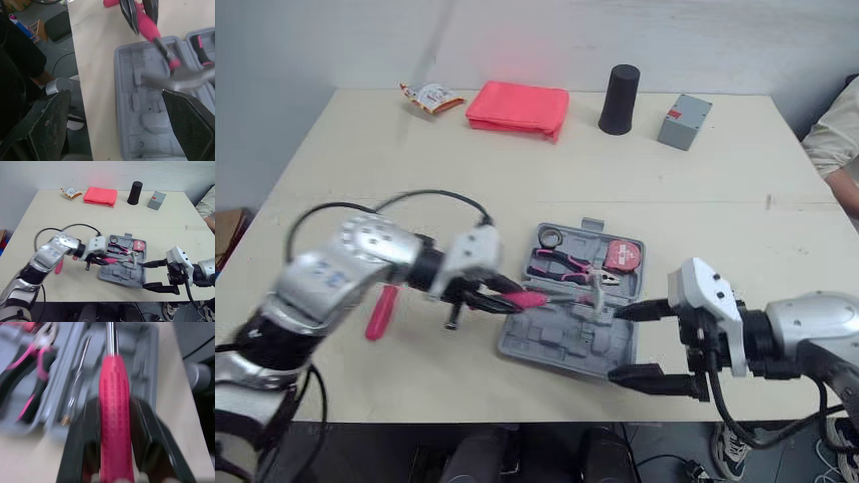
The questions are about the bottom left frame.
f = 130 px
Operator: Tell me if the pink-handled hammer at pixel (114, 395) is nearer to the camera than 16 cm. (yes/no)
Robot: Yes.
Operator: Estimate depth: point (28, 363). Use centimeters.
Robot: 17 cm.
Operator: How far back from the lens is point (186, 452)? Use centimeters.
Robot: 18 cm.
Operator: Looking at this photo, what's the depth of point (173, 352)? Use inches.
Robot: 10 in.
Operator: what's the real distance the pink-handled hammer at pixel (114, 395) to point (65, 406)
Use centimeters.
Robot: 10 cm.
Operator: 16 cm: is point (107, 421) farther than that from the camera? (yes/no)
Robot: No.
